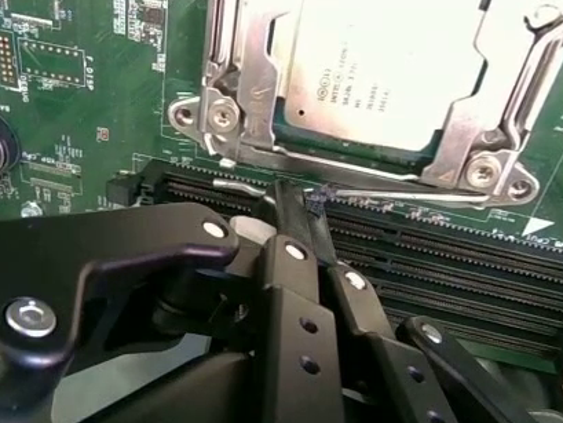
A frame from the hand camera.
Taking depth into account, the thin metal lever near (430, 197) and the surface at (551, 44) are 2 in apart.
The distance between the lens and the thin metal lever near (430, 197) is 6 in.
Along the camera's viewing axis, the surface at (216, 192) is 6 in out.
Looking through the camera, the cpu cover near (251, 57) is about 5 in away.
The range from the camera to the surface at (136, 6) is 6 in.
